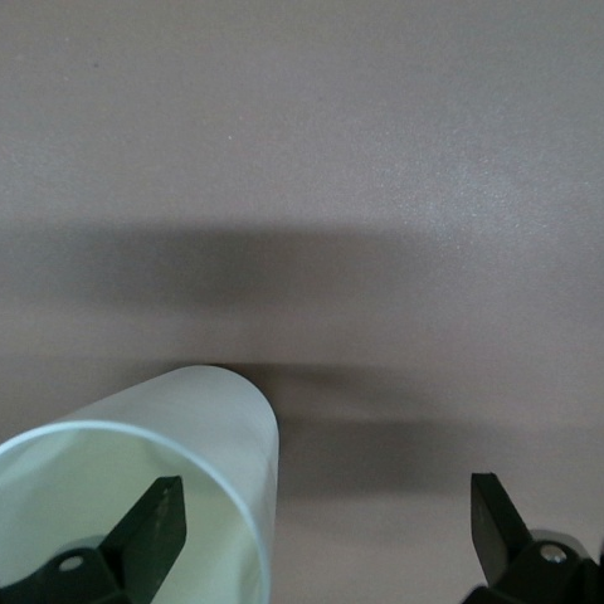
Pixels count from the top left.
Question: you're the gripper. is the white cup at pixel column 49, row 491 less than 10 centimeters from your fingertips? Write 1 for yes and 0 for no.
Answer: 1

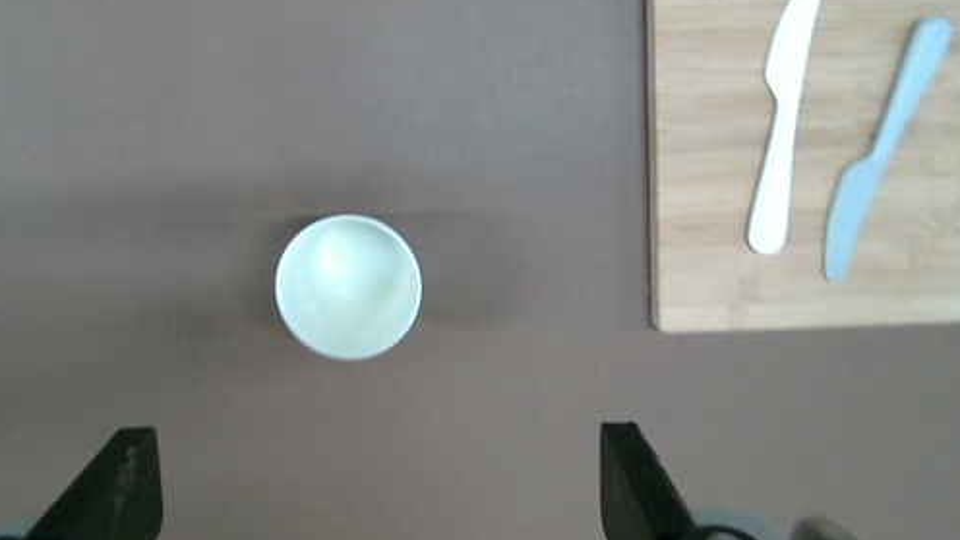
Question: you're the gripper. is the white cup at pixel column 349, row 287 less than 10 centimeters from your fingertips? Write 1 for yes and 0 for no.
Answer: 0

